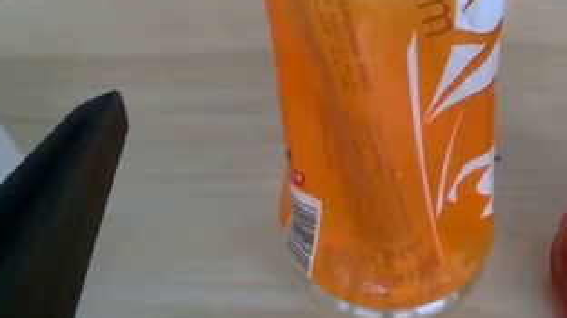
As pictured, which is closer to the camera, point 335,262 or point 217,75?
point 335,262

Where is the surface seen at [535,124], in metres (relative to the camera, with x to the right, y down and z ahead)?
(0.104, -0.014, 0.239)

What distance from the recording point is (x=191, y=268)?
211 millimetres

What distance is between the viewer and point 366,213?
0.147 metres

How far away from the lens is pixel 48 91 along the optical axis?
300mm

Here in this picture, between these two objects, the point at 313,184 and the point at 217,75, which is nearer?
the point at 313,184

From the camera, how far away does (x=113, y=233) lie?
9.02 inches

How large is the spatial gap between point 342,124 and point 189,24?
0.208 meters

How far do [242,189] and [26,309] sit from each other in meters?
0.153

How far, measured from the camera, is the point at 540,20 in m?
0.281

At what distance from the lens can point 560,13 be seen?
0.284 m

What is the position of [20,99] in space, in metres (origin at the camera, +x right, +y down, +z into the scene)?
(-0.129, -0.030, 0.300)

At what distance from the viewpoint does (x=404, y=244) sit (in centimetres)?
15.3

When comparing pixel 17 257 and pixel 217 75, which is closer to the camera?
pixel 17 257

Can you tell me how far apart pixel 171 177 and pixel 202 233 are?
0.110 ft

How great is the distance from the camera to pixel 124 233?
8.98 inches

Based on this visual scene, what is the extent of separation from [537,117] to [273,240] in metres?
0.122
